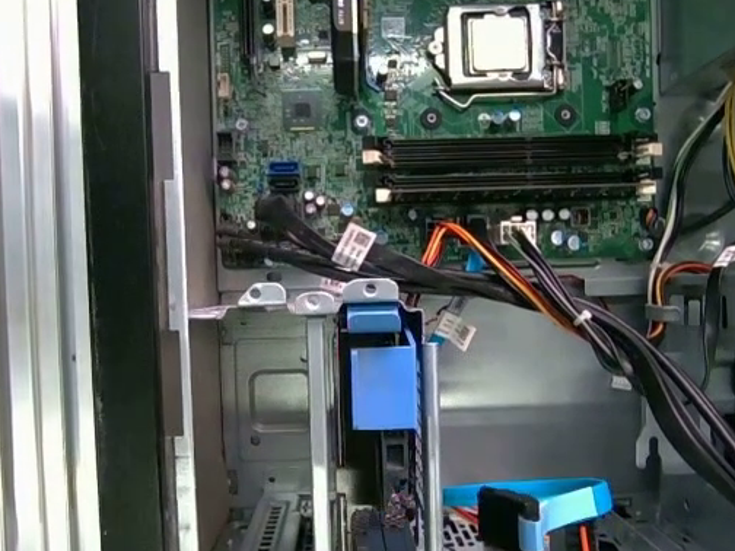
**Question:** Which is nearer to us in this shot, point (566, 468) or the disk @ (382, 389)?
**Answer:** the disk @ (382, 389)

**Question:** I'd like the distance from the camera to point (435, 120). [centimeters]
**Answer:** ~32.6 centimeters

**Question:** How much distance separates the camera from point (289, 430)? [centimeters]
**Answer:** ~33.2 centimeters

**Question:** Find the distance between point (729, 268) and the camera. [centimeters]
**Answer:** ~26.4 centimeters

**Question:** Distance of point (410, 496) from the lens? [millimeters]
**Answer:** ~186 millimeters

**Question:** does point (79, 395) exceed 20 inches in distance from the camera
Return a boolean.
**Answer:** false

